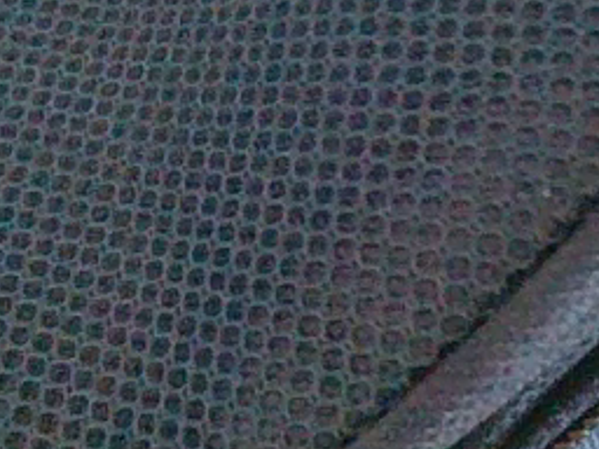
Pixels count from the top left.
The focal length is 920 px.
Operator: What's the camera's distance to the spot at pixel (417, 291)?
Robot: Approx. 0.068 meters.
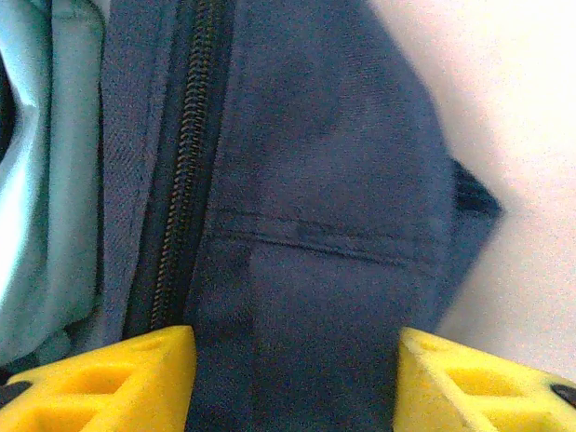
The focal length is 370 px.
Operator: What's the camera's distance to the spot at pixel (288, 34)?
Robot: Approx. 0.097 meters.
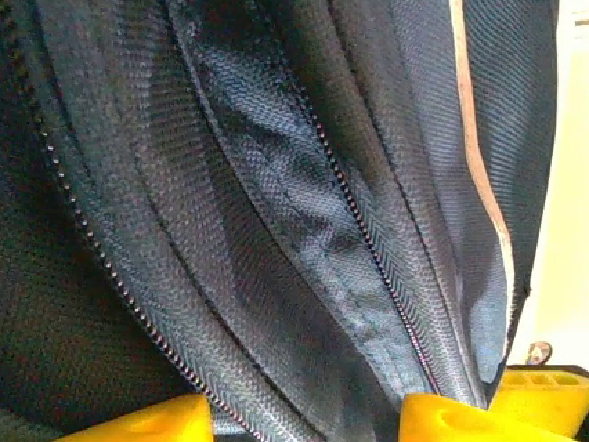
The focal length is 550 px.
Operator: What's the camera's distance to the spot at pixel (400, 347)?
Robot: Approx. 0.112 meters.
